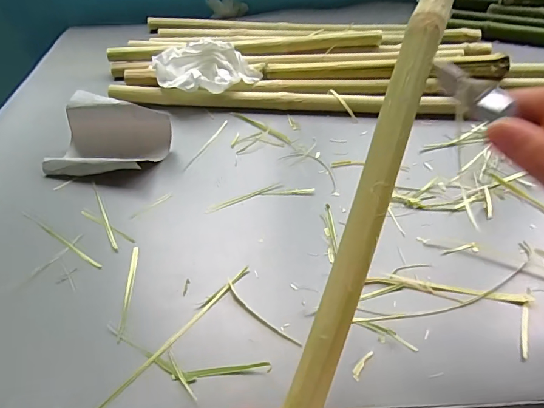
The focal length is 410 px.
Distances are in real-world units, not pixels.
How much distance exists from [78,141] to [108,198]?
98 mm

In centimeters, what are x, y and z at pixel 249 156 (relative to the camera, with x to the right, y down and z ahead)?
(-2.4, -5.1, 44.3)

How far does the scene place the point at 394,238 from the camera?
354 millimetres

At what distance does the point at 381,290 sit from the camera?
0.320 meters

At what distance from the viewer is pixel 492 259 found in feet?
1.108

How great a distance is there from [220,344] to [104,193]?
7.37 inches

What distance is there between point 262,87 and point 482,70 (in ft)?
0.881

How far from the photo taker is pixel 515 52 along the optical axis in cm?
62.1

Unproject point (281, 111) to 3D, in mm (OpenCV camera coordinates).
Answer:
(11, -113, 501)

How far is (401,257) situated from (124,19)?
68.2 cm

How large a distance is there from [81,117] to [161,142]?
88 mm

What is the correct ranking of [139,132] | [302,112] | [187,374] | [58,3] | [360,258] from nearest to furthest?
[360,258] → [187,374] → [139,132] → [302,112] → [58,3]

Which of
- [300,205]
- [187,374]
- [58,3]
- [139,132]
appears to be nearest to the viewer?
[187,374]

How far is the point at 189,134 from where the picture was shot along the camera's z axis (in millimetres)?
478

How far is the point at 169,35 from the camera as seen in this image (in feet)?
2.076

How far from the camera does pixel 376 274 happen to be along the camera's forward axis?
12.82 inches

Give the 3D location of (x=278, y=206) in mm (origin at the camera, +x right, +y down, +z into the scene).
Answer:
(6, 2, 388)

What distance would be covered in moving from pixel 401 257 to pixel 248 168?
179 mm

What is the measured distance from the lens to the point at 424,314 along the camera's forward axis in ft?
0.999

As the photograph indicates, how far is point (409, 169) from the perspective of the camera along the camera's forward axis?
0.422 m

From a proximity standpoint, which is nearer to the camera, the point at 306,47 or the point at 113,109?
the point at 113,109

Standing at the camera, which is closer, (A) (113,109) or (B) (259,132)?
(A) (113,109)

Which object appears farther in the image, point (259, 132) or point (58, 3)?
point (58, 3)
